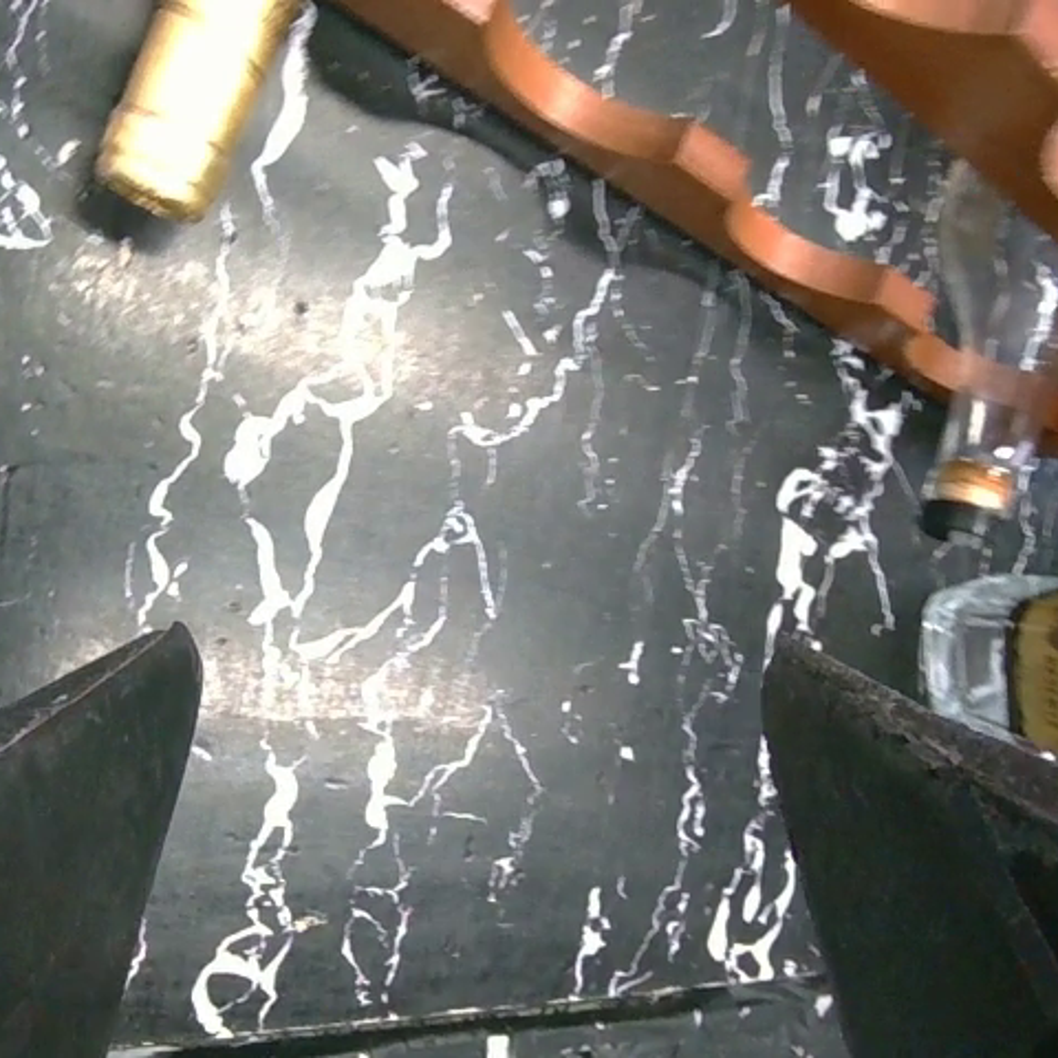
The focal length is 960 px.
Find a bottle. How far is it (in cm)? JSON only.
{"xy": [210, 49], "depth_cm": 22.0}
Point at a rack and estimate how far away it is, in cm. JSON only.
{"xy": [988, 65], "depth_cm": 20.0}
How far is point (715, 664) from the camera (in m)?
0.372
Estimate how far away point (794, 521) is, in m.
0.382
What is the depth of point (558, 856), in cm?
35.0
